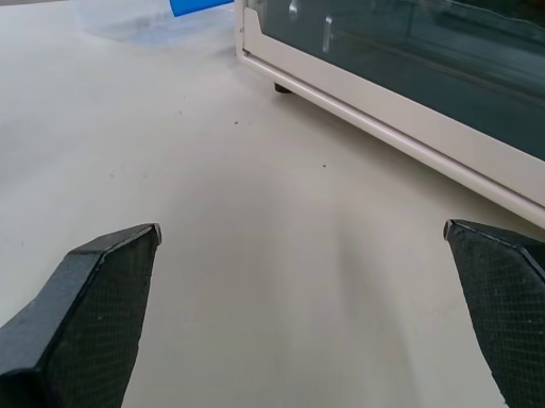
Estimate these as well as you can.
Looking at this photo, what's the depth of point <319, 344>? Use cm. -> 15.0
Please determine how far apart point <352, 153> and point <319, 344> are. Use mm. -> 146
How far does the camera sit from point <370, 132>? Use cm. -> 23.9
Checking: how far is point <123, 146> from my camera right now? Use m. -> 0.265
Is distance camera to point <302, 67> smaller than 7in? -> No
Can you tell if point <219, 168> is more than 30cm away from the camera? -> No
